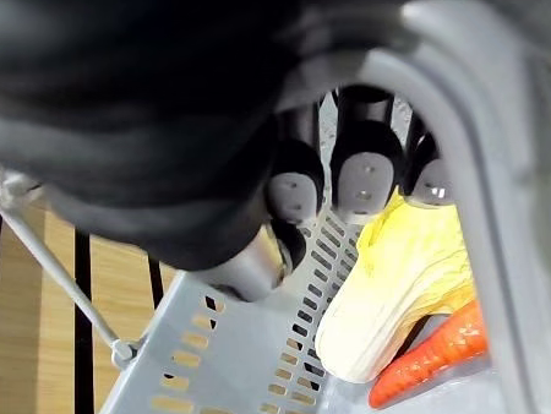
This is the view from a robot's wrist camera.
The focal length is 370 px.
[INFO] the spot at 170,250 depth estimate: 7.4 centimetres.
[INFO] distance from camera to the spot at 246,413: 26.1 centimetres.
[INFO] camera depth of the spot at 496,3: 4.6 centimetres.
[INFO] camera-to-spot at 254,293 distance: 9.9 centimetres.
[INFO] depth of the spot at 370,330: 25.8 centimetres.
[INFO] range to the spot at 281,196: 9.6 centimetres.
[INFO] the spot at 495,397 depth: 22.2 centimetres.
